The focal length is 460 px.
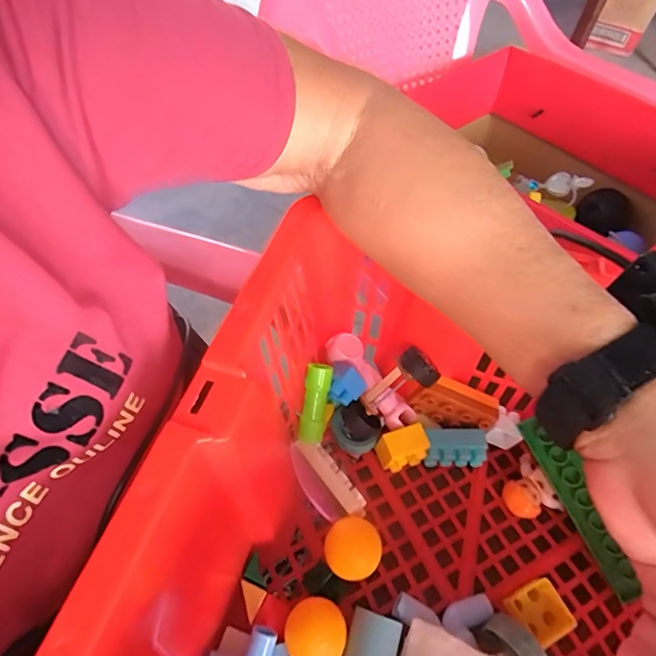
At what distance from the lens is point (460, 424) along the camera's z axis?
14.18 inches

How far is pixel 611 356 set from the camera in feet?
0.60

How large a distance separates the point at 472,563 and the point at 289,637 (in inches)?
5.26

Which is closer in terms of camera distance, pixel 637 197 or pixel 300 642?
pixel 300 642

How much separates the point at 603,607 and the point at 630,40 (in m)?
2.05

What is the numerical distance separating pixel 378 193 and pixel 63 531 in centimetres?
23.2

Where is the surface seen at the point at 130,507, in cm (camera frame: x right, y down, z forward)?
(-8.1, 7.4, 19.0)

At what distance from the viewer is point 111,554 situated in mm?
180

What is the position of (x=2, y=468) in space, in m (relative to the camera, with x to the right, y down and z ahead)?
(-0.135, 0.058, 0.192)

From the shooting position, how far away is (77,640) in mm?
162

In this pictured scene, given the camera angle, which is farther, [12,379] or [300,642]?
[300,642]

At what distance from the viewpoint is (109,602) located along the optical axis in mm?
171

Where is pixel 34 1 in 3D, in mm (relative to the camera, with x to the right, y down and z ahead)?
(-100, -111, 157)

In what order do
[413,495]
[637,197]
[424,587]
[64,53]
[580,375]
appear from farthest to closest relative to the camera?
[637,197] > [413,495] > [424,587] > [580,375] > [64,53]

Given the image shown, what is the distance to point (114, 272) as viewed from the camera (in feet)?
0.79

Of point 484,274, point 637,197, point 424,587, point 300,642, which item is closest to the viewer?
point 484,274

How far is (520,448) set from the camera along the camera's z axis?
371 mm

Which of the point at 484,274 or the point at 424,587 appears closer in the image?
the point at 484,274

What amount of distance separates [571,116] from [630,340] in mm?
623

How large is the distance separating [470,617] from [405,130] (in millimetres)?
292

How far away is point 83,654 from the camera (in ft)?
0.53

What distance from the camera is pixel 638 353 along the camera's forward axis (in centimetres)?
18.2

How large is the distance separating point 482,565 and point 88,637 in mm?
256
